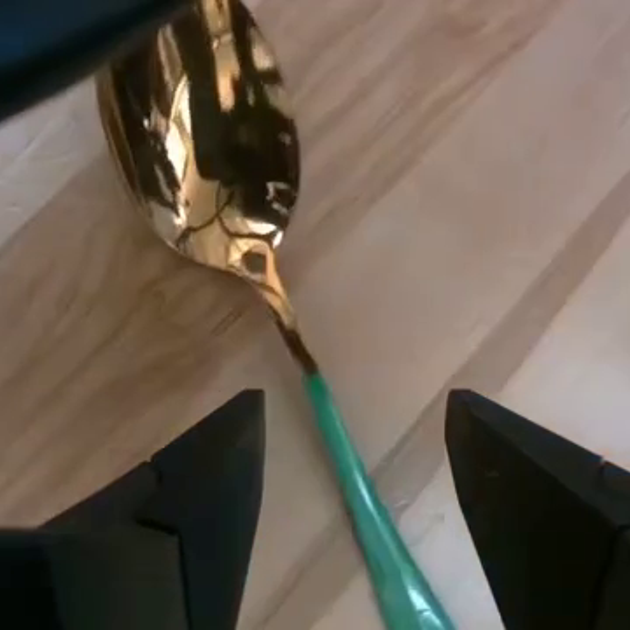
### Sideways move to line up with the gold bowl near (210, 149), please.
Left: 0.028 meters

### remaining TCP advance to the green handle near (356, 499)?
0.020 meters

### From the camera's perspective on the wrist, up or down to point at the gold bowl near (210, 149)?
Up

### What advance is still needed to bring the fingertips level with the gold bowl near (210, 149)?
0.011 meters

